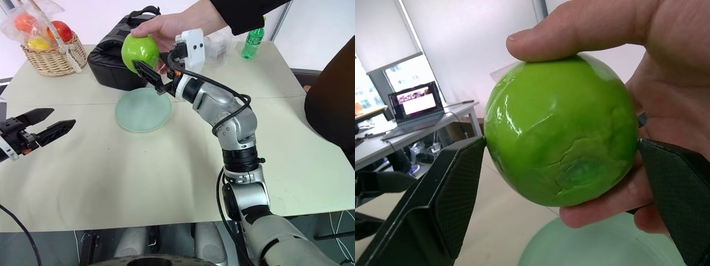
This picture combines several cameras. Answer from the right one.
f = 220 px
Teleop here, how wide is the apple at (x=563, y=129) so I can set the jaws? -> about 7 centimeters
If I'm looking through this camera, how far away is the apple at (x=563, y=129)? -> about 8 centimeters
